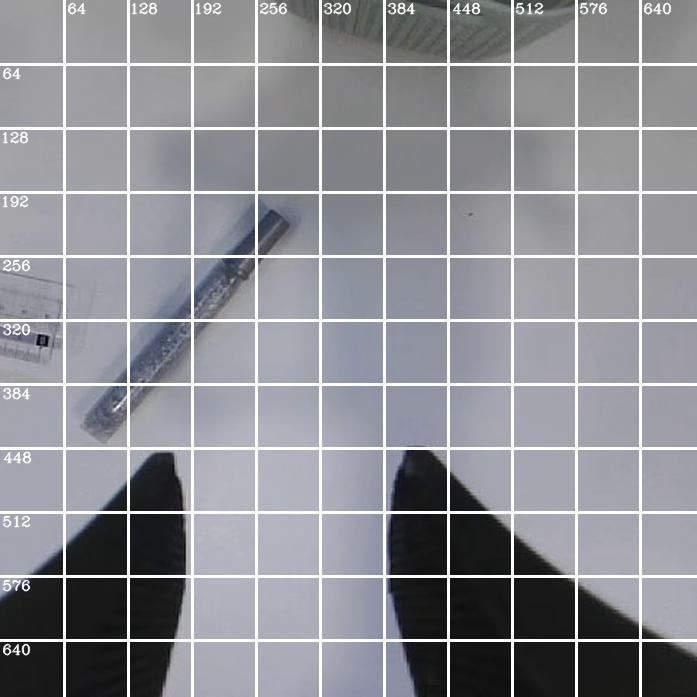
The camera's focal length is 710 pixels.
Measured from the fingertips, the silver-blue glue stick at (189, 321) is 20.1 cm away.
